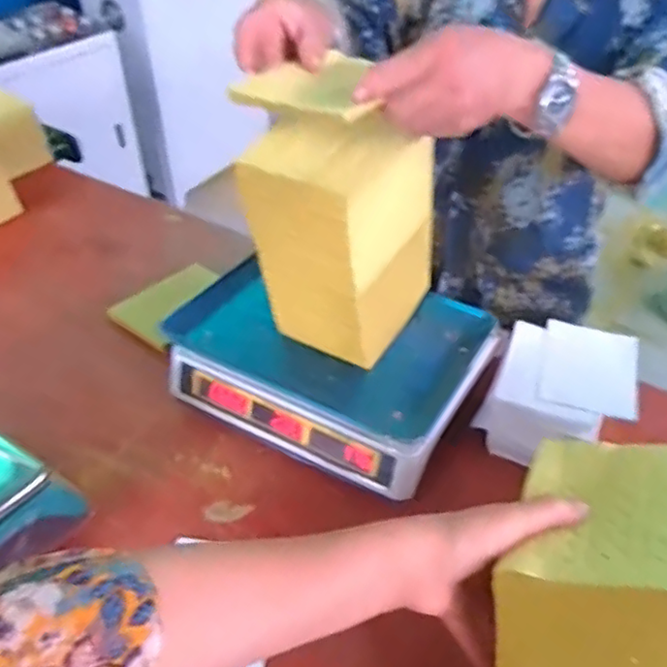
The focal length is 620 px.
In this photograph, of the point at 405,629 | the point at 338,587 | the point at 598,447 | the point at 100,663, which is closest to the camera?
the point at 100,663

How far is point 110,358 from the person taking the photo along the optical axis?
36.73 inches

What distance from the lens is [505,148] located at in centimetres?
85.6

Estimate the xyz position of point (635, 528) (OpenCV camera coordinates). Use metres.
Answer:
(0.189, 0.122, 0.365)

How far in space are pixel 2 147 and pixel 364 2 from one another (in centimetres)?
60.8

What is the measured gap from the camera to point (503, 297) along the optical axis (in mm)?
969

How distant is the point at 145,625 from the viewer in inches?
11.31

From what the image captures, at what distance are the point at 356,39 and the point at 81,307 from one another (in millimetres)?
547

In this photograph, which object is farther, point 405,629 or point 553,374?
point 553,374

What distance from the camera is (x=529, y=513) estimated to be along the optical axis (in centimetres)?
38.7

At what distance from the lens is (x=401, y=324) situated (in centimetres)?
72.8

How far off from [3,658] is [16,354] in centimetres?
69.9

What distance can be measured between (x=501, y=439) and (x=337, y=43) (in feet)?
1.699

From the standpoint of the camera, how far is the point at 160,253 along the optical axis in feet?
3.495

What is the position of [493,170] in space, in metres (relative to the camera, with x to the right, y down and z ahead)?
(0.227, -0.226, 0.876)

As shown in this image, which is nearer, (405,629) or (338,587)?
(338,587)

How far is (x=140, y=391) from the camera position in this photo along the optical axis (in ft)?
2.979

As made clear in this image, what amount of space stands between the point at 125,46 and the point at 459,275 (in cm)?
192.4

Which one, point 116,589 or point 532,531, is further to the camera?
point 532,531

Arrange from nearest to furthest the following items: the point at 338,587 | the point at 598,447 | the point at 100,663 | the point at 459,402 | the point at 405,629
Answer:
1. the point at 100,663
2. the point at 338,587
3. the point at 598,447
4. the point at 405,629
5. the point at 459,402

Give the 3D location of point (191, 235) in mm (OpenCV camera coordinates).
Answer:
(-232, -159, 1084)

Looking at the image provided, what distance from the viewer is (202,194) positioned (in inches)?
104.15
